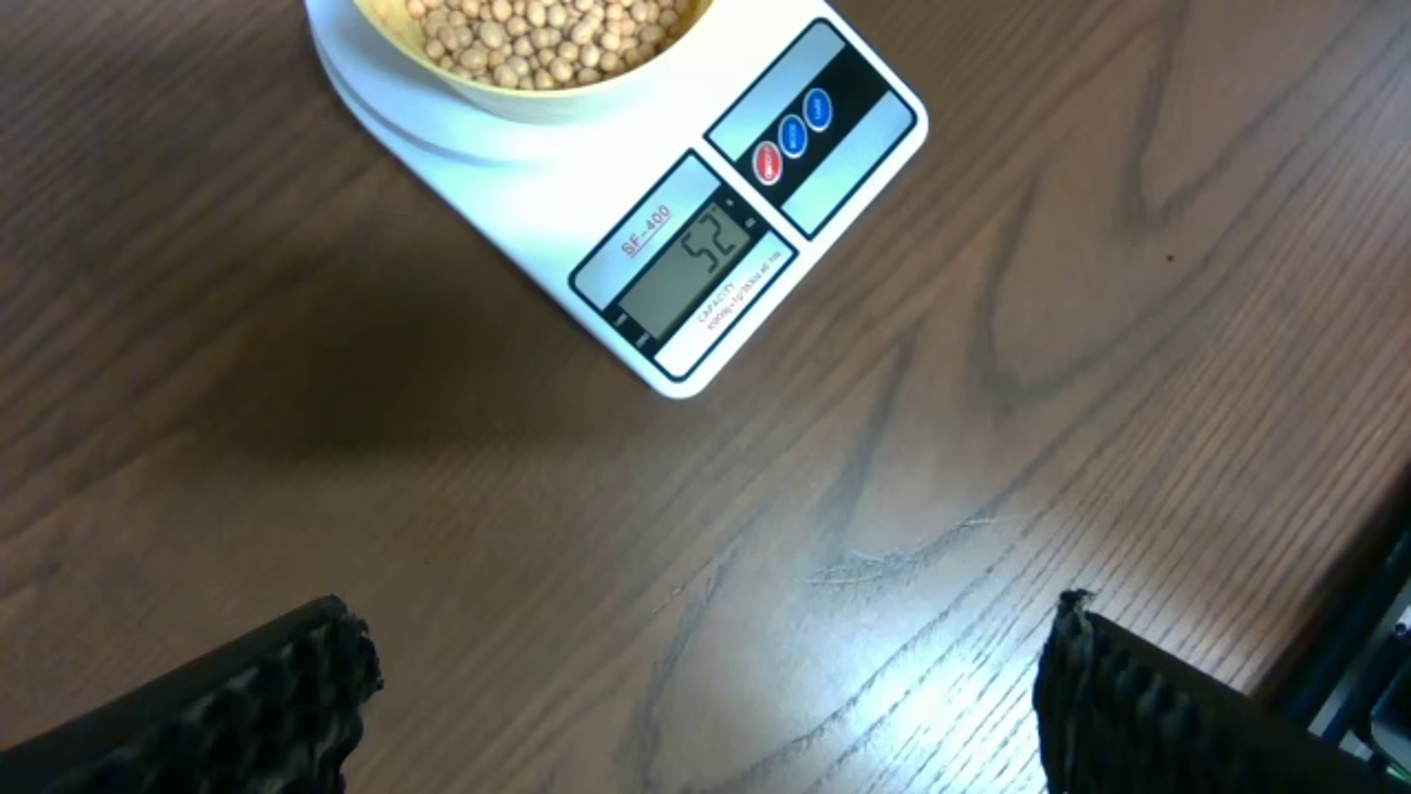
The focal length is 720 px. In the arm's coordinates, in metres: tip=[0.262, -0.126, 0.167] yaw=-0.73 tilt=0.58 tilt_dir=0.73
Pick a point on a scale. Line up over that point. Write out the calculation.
Scale: pixel (669, 208)
Spot straight below the gripper: (674, 544)
Error right in the picture ≈ -0.005 m
Error up in the picture ≈ 0.122 m
Picture right, in the arm's axes = (cos(yaw), sin(yaw)) = (cos(-0.73), sin(-0.73)) = (0.745, -0.667)
Picture up, in the arm's axes = (-sin(yaw), cos(yaw)) = (0.667, 0.745)
Move = error right × picture right + error up × picture up = -0.005 × (0.745, -0.667) + 0.122 × (0.667, 0.745) = (0.078, 0.094) m
New position = tip + move = (0.262, -0.126) + (0.078, 0.094) = (0.340, -0.032) m
Distance to move = √(0.078² + 0.094²) = 0.122 m
Lined up before moving (within 0.02 m)? 0.122 ≥ 0.02, so no
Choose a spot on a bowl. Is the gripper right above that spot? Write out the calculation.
Bowl: pixel (565, 106)
Spot straight below the gripper: (674, 544)
Error right in the picture ≈ -0.037 m
Error up in the picture ≈ 0.139 m
Picture right, in the arm's axes = (cos(yaw), sin(yaw)) = (cos(-0.73), sin(-0.73)) = (0.745, -0.667)
Picture up, in the arm's axes = (-sin(yaw), cos(yaw)) = (0.667, 0.745)
Move = error right × picture right + error up × picture up = -0.037 × (0.745, -0.667) + 0.139 × (0.667, 0.745) = (0.065, 0.128) m
New position = tip + move = (0.262, -0.126) + (0.065, 0.128) = (0.327, 0.002) m
Distance to move = √(0.065² + 0.128²) = 0.144 m
Lined up (within 0.02 m)? 0.144 ≥ 0.02, so no
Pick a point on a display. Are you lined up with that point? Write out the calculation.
Display: pixel (693, 263)
Spot straight below the gripper: (674, 544)
Error right in the picture ≈ 0.005 m
Error up in the picture ≈ 0.102 m
Picture right, in the arm's axes = (cos(yaw), sin(yaw)) = (cos(-0.73), sin(-0.73)) = (0.745, -0.667)
Picture up, in the arm's axes = (-sin(yaw), cos(yaw)) = (0.667, 0.745)
Move = error right × picture right + error up × picture up = 0.005 × (0.745, -0.667) + 0.102 × (0.667, 0.745) = (0.072, 0.073) m
New position = tip + move = (0.262, -0.126) + (0.072, 0.073) = (0.334, -0.053) m
Distance to move = √(0.072² + 0.073²) = 0.103 m
Lined up (within 0.02 m)? 0.103 ≥ 0.02, so no
